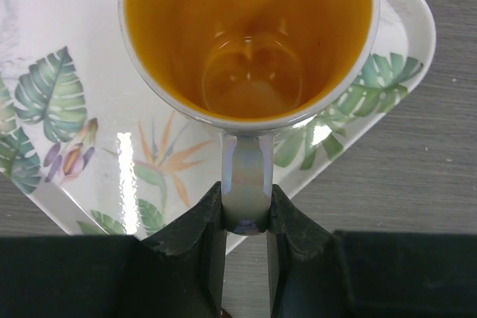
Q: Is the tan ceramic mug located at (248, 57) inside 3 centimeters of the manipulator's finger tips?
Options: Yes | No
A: No
